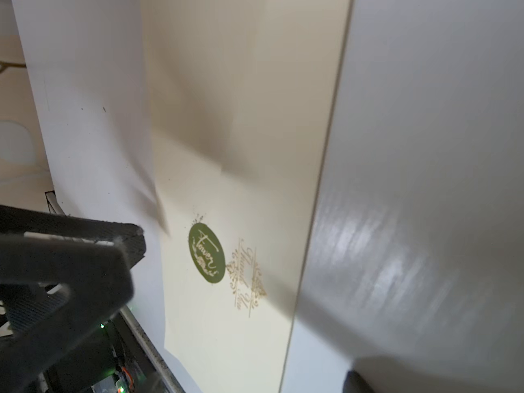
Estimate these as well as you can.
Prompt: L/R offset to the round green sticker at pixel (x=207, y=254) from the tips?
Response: From here, 2.3 centimeters left.

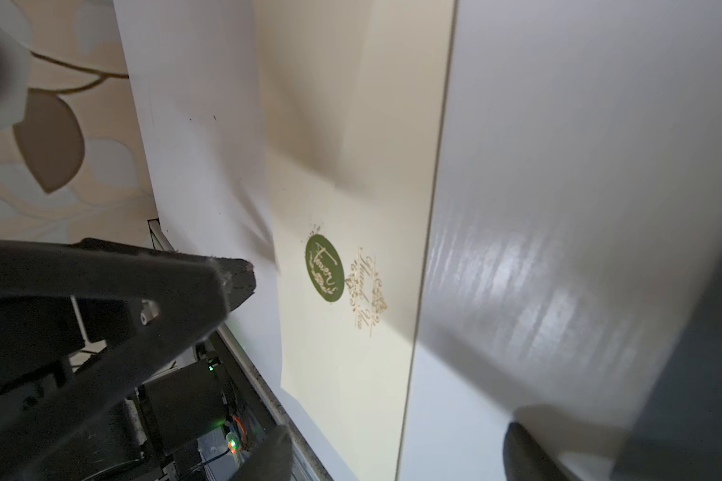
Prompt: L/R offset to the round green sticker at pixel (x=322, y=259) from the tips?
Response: From here, 3.5 centimeters left.

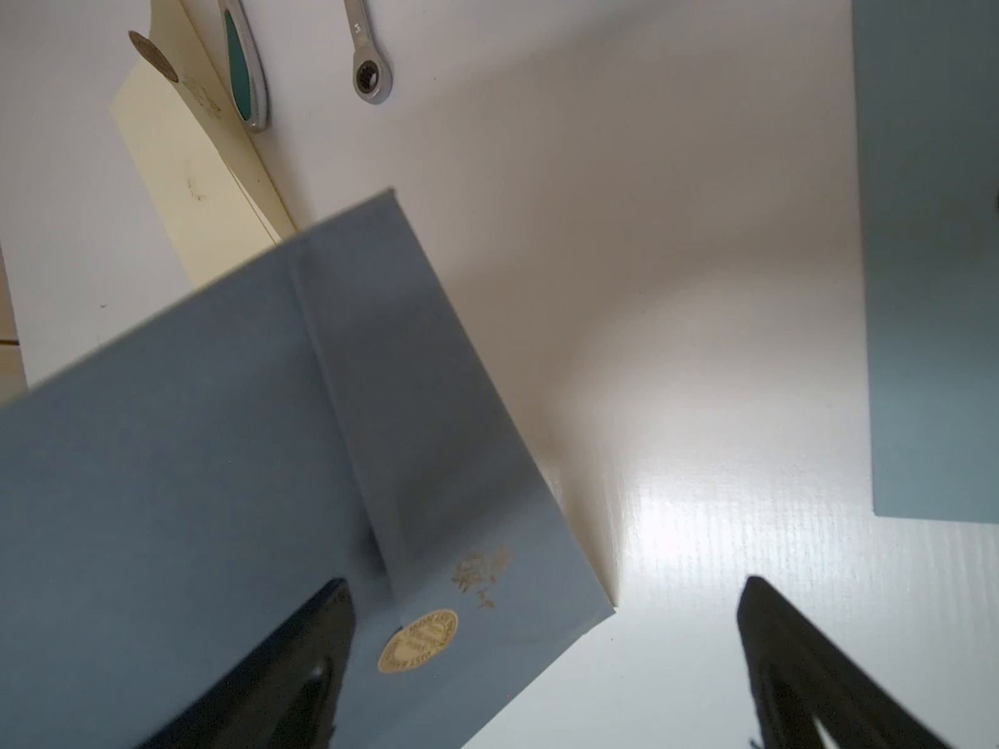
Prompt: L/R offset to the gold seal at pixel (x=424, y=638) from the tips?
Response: From here, 3.7 centimeters left.

